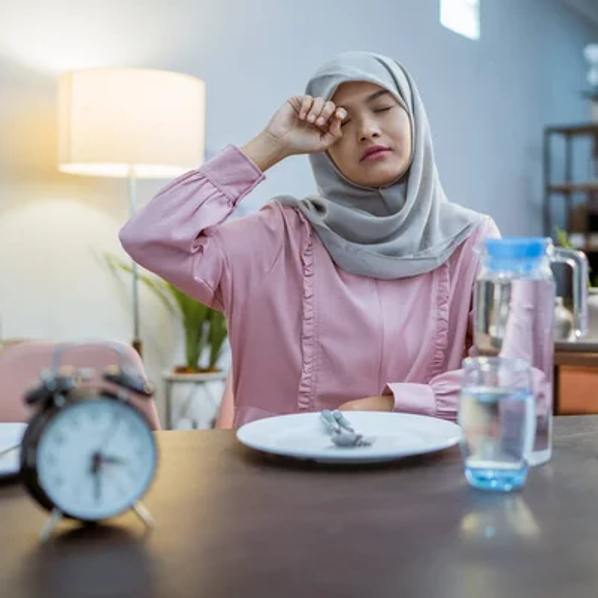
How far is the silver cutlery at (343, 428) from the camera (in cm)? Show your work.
Edge pixels: (324, 409), (366, 446)
Real size ≈ 6.1 cm
Apparent size = √((366 - 324)² + (446 - 409)²) = 56 px
Focal length ≈ 940 px
Distance from the camera = focal length × real size / apparent size = 940 × 6.1 / 56 = 102.4 cm
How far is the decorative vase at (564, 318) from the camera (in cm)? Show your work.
Edge pixels: (561, 297), (560, 340)
Real size ≈ 11.4 cm
Apparent size = √((561 - 560)² + (340 - 297)²) = 43 px
Distance from the camera = focal length × real size / apparent size = 940 × 11.4 / 43 = 249.2 cm
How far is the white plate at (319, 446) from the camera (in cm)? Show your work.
Edge pixels: (237, 436), (461, 436)
Real size ≈ 24.5 cm
Apparent size = 461 - 237 = 224 px
Distance from the camera = focal length × real size / apparent size = 940 × 24.5 / 224 = 102.8 cm
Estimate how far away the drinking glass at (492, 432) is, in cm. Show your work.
Edge pixels: (498, 357), (493, 490)
Real size ≈ 12.0 cm
Apparent size = √((498 - 493)² + (490 - 357)²) = 133 px
Distance from the camera = focal length × real size / apparent size = 940 × 12.0 / 133 = 84.8 cm
